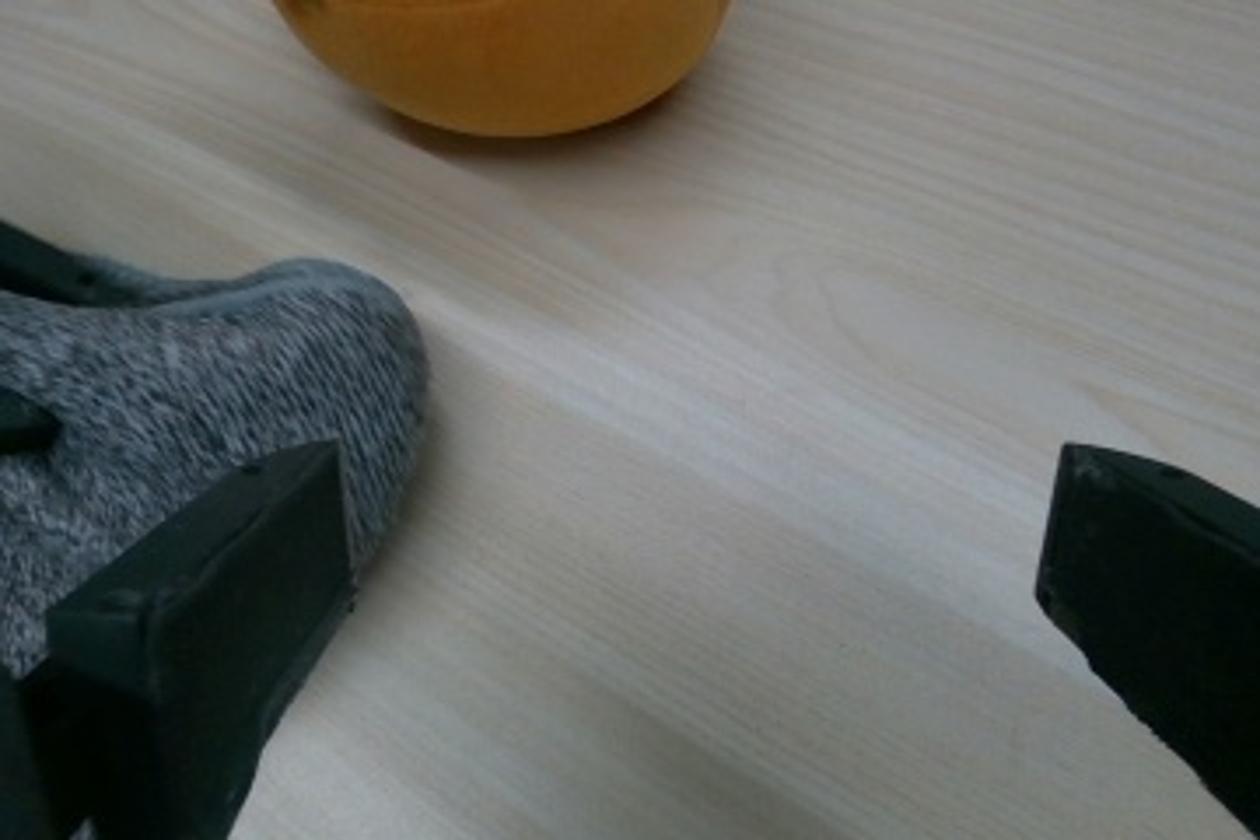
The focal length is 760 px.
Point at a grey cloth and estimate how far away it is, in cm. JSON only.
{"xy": [222, 372], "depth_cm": 15.4}
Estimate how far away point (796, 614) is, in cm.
16.5
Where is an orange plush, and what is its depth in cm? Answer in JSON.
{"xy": [505, 68], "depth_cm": 18.9}
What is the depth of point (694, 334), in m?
0.200
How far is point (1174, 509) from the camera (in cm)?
7.5
